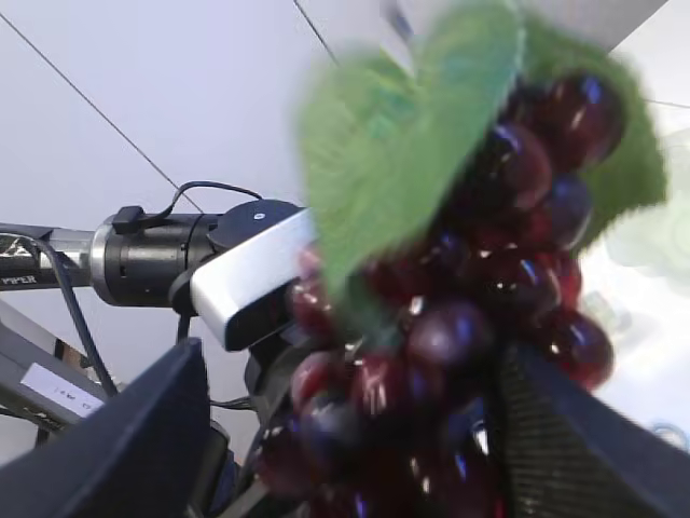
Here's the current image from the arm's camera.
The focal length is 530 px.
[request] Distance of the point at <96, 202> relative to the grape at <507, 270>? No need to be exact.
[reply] Approximately 92 centimetres
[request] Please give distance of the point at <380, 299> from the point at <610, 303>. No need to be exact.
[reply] Approximately 53 centimetres
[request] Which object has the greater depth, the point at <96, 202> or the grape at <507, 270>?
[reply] The point at <96, 202>
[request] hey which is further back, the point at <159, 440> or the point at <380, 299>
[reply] The point at <380, 299>
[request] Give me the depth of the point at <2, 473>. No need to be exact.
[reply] Approximately 7 centimetres
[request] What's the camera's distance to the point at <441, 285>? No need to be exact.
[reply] Approximately 11 centimetres
